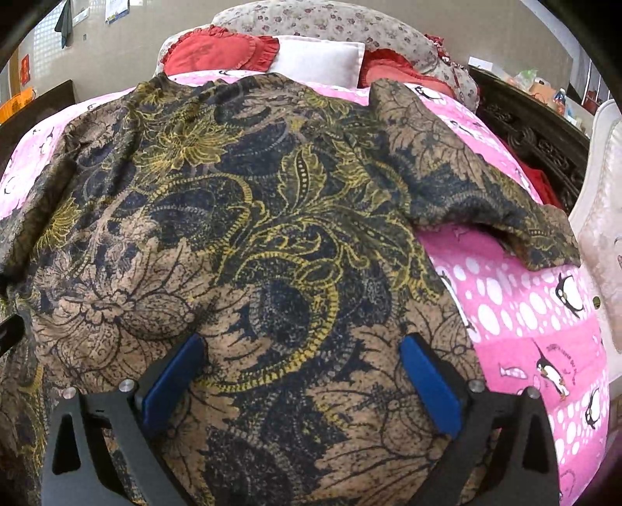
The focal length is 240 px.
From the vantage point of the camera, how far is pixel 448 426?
0.183 ft

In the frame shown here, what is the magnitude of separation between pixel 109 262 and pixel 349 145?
19.6 centimetres

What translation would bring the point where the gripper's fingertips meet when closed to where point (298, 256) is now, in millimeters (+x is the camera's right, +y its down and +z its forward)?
(-3, -41, 0)

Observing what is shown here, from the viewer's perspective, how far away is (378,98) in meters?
0.170

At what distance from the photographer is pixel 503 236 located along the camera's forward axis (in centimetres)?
14.8

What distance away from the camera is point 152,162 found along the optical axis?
162 mm

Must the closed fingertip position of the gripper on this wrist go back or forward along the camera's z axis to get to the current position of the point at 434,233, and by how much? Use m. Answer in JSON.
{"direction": "forward", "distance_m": 0.028}

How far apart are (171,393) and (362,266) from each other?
0.361ft

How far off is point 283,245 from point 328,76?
0.687m

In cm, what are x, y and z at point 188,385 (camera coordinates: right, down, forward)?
(-4.7, 5.1, 8.3)

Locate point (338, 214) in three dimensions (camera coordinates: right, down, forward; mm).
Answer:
(23, -31, 144)

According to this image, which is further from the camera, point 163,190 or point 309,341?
point 163,190

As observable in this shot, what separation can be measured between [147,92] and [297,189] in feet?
0.776

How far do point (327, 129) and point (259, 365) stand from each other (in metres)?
0.186

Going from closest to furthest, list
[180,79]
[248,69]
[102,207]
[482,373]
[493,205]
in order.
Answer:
[482,373] → [493,205] → [102,207] → [180,79] → [248,69]

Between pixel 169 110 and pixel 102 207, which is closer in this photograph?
pixel 102 207

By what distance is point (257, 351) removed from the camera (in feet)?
0.328

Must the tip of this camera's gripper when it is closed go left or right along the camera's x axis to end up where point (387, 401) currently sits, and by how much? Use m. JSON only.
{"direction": "right", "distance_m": 0.035}

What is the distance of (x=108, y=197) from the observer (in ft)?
0.463

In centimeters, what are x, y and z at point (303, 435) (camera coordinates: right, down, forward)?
(0.1, 6.7, 7.7)

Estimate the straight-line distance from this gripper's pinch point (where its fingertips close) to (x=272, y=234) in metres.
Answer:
0.058

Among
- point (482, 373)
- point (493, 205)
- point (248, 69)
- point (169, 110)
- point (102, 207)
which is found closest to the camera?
point (482, 373)

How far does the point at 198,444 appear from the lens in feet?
0.231

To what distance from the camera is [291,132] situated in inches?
6.88

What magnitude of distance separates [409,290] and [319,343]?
0.056 metres

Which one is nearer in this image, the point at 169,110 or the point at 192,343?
the point at 192,343

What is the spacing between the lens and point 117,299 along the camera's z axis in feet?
0.328
